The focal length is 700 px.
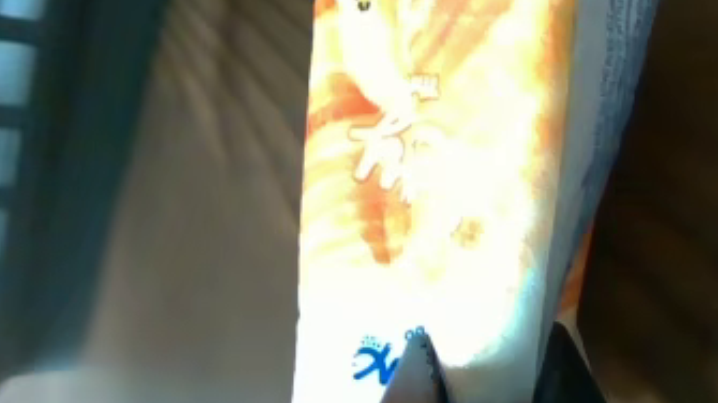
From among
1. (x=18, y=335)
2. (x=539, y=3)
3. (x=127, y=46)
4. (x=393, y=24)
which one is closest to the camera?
(x=539, y=3)

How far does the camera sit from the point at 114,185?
1.114 ft

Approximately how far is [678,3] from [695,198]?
28 millimetres

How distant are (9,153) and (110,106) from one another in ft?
0.136

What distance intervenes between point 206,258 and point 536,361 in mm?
179

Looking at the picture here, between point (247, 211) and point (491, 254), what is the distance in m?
0.145

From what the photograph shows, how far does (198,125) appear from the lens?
260 millimetres

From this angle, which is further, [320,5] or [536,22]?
[320,5]

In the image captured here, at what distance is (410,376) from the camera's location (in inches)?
3.14

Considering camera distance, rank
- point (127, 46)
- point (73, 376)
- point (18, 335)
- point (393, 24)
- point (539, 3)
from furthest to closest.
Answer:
1. point (73, 376)
2. point (18, 335)
3. point (127, 46)
4. point (393, 24)
5. point (539, 3)

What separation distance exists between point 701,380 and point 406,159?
4.9 cm

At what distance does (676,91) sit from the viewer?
0.092 meters

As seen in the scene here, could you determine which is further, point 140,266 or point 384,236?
point 140,266

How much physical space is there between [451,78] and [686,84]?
0.035 metres

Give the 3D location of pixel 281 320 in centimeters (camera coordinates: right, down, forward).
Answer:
(-1.9, 3.1, 19.6)

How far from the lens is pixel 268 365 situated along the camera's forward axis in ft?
0.658

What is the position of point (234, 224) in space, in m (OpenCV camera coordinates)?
(-0.037, 0.006, 0.227)

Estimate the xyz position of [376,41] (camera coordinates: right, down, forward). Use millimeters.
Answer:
(3, -23, 101)

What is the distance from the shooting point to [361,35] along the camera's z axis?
10.3cm

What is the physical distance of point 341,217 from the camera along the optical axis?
0.350 ft

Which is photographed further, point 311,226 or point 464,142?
point 311,226

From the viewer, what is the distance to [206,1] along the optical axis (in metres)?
0.262

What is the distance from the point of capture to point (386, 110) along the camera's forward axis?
0.100 meters
